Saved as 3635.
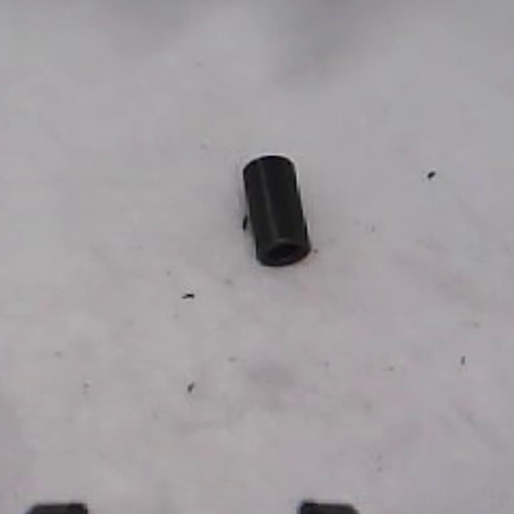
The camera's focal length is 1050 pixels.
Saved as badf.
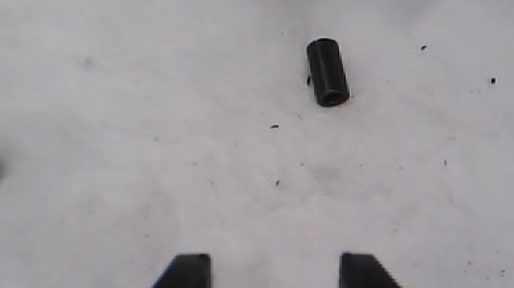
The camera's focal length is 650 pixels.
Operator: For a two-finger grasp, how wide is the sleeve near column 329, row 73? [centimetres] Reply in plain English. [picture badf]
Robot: The sleeve near column 329, row 73 measures 1.9 centimeters across.
